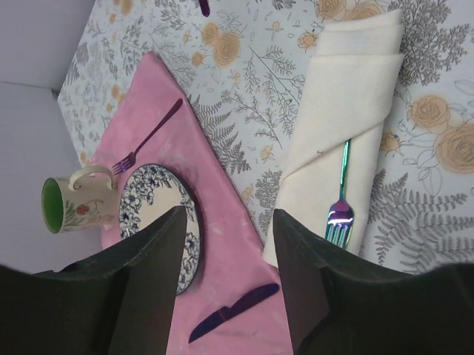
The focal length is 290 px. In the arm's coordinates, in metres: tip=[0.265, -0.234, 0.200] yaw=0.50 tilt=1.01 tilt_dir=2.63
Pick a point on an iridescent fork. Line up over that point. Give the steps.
Iridescent fork: at (338, 228)
Going straight down, the gripper lands at: (341, 189)
Gap right in the picture ≈ -0.002 m
Gap up in the picture ≈ -0.039 m
Picture right, in the arm's axes = (cos(yaw), sin(yaw)) = (cos(0.50), sin(0.50)) = (0.878, 0.479)
Picture up, in the arm's axes = (-sin(yaw), cos(yaw)) = (-0.479, 0.878)
Move = gap right × picture right + gap up × picture up = -0.002 × (0.878, 0.479) + (-0.039) × (-0.479, 0.878) = (0.017, -0.035) m
Target = tip + move = (0.265, -0.234) + (0.017, -0.035) = (0.282, -0.269) m
Distance to move = √(0.017² + (-0.035)²) = 0.039 m
Lined up before the move (within 0.02 m)? 0.039 ≥ 0.02, so no
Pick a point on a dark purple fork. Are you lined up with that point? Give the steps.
Dark purple fork: at (129, 160)
Going straight down, the gripper lands at: (341, 189)
Gap right in the picture ≈ -0.400 m
Gap up in the picture ≈ 0.020 m
Picture right, in the arm's axes = (cos(yaw), sin(yaw)) = (cos(0.50), sin(0.50)) = (0.878, 0.479)
Picture up, in the arm's axes = (-sin(yaw), cos(yaw)) = (-0.479, 0.878)
Move = gap right × picture right + gap up × picture up = -0.400 × (0.878, 0.479) + 0.020 × (-0.479, 0.878) = (-0.361, -0.174) m
Target = tip + move = (0.265, -0.234) + (-0.361, -0.174) = (-0.096, -0.408) m
Distance to move = √((-0.361)² + (-0.174)²) = 0.401 m
Lined up (within 0.02 m)? 0.401 ≥ 0.02, so no
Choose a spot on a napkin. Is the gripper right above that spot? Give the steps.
Napkin: at (354, 66)
Going straight down, the gripper lands at: (341, 189)
Gap right in the picture ≈ 0.012 m
Gap up in the picture ≈ 0.107 m
Picture right, in the arm's axes = (cos(yaw), sin(yaw)) = (cos(0.50), sin(0.50)) = (0.878, 0.479)
Picture up, in the arm's axes = (-sin(yaw), cos(yaw)) = (-0.479, 0.878)
Move = gap right × picture right + gap up × picture up = 0.012 × (0.878, 0.479) + 0.107 × (-0.479, 0.878) = (-0.041, 0.100) m
Target = tip + move = (0.265, -0.234) + (-0.041, 0.100) = (0.224, -0.134) m
Distance to move = √((-0.041)² + 0.100²) = 0.108 m
Lined up (within 0.02 m)? 0.108 ≥ 0.02, so no
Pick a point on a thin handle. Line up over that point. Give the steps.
Thin handle: at (178, 103)
Going straight down, the gripper lands at: (341, 189)
Gap right in the picture ≈ -0.258 m
Gap up in the picture ≈ 0.111 m
Picture right, in the arm's axes = (cos(yaw), sin(yaw)) = (cos(0.50), sin(0.50)) = (0.878, 0.479)
Picture up, in the arm's axes = (-sin(yaw), cos(yaw)) = (-0.479, 0.878)
Move = gap right × picture right + gap up × picture up = -0.258 × (0.878, 0.479) + 0.111 × (-0.479, 0.878) = (-0.280, -0.026) m
Target = tip + move = (0.265, -0.234) + (-0.280, -0.026) = (-0.015, -0.260) m
Distance to move = √((-0.280)² + (-0.026)²) = 0.281 m
Lined up before the move (within 0.02 m)? 0.281 ≥ 0.02, so no
